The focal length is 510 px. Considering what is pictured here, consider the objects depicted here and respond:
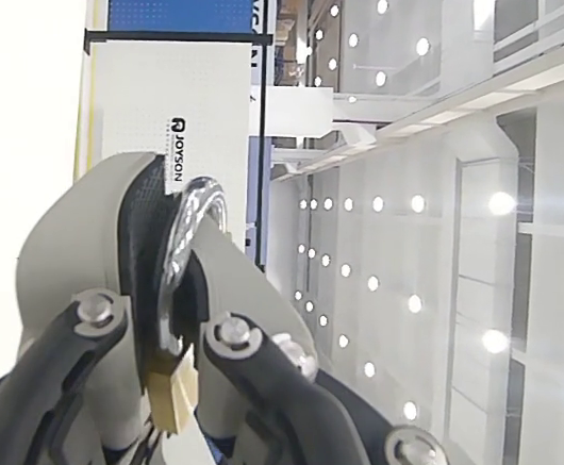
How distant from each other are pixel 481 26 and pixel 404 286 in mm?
4219

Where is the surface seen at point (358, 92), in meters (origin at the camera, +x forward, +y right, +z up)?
(9.558, 1.368, 2.555)

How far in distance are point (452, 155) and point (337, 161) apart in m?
2.257

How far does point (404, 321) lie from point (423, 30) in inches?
187.16

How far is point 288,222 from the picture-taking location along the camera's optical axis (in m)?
9.909

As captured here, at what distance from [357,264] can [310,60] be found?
3903mm

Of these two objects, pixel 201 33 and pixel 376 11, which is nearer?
pixel 201 33

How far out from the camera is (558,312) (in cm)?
759.2

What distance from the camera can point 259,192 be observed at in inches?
131.78

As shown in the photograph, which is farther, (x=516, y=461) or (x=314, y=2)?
(x=314, y=2)

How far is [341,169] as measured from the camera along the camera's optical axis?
33.474 ft

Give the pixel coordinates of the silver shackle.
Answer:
(195, 220)

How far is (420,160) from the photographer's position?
9.039m

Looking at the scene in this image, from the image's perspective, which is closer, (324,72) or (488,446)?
(488,446)

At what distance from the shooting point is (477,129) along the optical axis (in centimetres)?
850.4

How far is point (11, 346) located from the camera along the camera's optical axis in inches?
17.98

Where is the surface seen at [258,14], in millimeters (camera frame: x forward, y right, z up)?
(3134, -139, 1358)

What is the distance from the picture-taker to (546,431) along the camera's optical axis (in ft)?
24.498
